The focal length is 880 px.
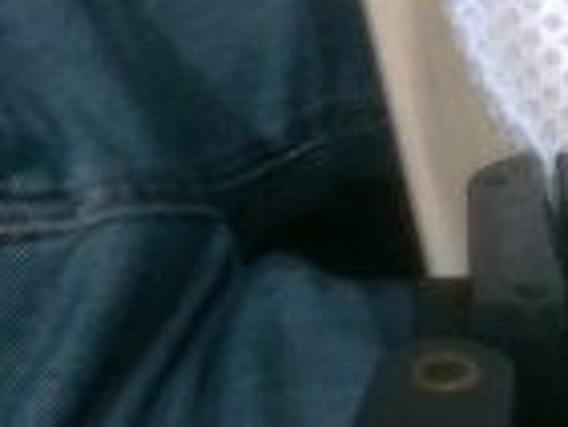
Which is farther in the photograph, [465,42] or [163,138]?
[163,138]

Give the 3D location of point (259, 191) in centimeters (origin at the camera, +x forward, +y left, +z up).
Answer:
(25.7, 0.6, 0.7)

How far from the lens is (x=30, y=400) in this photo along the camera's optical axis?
20.2cm

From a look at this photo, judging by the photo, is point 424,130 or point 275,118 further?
point 275,118

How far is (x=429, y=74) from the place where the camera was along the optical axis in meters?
0.12

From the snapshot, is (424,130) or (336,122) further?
(336,122)

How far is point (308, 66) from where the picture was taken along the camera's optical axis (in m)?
0.24

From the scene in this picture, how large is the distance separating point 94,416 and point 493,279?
0.487 ft

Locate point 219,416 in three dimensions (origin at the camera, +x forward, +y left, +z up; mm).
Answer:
(208, 13, -46)

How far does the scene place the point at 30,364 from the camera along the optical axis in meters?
0.20

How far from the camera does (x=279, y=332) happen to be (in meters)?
0.23

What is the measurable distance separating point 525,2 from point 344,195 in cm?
14.9

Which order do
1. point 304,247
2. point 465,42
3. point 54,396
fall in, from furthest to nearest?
point 304,247
point 54,396
point 465,42

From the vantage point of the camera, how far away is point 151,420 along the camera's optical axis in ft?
0.69

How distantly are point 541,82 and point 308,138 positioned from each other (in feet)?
0.47

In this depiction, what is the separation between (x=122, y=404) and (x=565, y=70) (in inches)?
5.53

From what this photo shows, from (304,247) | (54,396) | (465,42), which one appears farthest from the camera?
(304,247)

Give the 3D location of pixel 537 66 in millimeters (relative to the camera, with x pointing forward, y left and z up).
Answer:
(108, -32, 19)

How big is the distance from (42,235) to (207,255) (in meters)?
0.04

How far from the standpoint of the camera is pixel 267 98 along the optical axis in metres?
0.25

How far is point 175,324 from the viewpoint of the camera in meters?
0.23

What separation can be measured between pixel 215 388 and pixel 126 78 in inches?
3.12

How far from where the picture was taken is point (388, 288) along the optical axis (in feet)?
0.77
